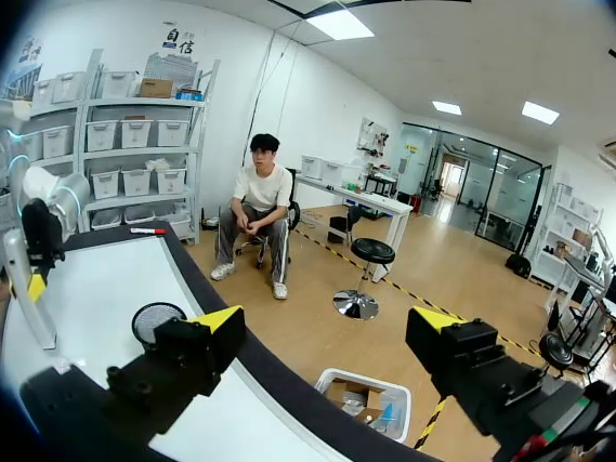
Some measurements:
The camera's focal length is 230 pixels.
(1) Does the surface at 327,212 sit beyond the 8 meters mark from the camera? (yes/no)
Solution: no
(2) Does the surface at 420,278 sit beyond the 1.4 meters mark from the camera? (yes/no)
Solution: yes
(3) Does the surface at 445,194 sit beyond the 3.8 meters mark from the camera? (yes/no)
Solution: yes
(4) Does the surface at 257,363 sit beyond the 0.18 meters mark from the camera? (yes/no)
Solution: yes
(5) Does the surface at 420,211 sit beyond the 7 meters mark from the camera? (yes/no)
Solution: no
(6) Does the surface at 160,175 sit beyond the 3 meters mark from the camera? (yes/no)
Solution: no
